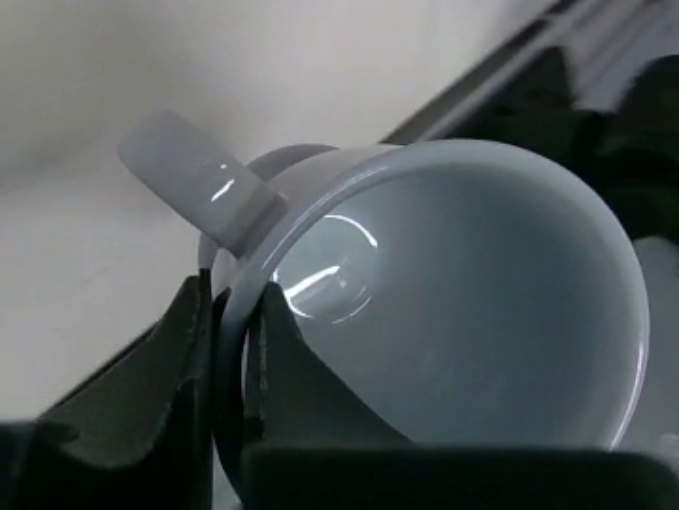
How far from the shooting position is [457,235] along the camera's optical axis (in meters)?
0.180

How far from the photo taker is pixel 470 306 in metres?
0.185

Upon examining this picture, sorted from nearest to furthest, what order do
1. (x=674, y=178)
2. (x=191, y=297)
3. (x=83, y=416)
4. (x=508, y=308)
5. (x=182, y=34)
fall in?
(x=83, y=416), (x=191, y=297), (x=508, y=308), (x=182, y=34), (x=674, y=178)

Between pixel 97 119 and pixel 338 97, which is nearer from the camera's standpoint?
pixel 97 119

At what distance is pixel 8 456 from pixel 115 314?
0.271 metres

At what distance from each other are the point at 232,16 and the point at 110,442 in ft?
0.894

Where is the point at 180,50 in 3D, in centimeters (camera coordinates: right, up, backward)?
(-6.6, 8.5, -29.6)

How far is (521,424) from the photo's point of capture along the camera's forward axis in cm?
17.0

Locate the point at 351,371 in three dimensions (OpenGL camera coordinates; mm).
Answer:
(3, -30, -196)

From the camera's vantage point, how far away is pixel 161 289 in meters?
0.307

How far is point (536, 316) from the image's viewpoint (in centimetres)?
17.1

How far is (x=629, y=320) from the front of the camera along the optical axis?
0.501 ft

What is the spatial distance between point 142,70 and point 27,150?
5.7 cm

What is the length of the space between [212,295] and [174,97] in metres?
0.187

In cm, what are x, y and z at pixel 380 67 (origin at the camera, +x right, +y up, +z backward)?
(2.1, 9.9, -38.7)

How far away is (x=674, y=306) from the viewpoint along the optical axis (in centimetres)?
74.3

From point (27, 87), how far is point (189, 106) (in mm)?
71

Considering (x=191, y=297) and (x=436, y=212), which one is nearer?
(x=191, y=297)

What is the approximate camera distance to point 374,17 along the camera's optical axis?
0.379 metres

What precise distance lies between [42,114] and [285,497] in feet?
0.837

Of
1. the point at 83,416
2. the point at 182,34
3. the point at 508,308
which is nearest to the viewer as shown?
the point at 83,416

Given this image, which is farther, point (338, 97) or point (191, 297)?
point (338, 97)

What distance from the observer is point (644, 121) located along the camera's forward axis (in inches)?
14.39
